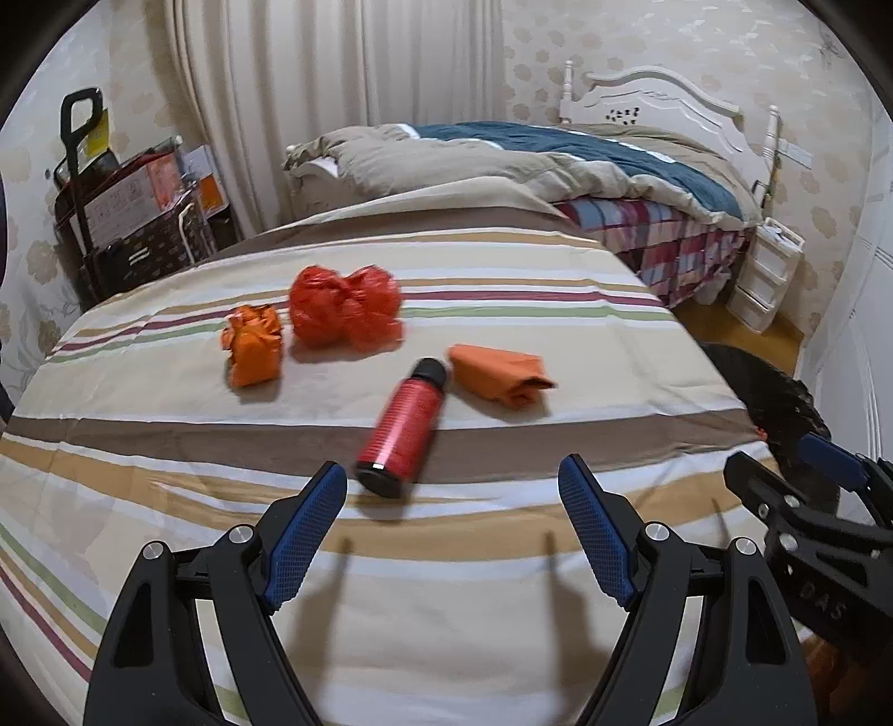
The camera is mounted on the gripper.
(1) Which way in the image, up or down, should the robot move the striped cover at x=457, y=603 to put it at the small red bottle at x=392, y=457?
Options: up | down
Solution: up
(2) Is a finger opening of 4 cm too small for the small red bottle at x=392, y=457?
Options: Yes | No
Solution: No
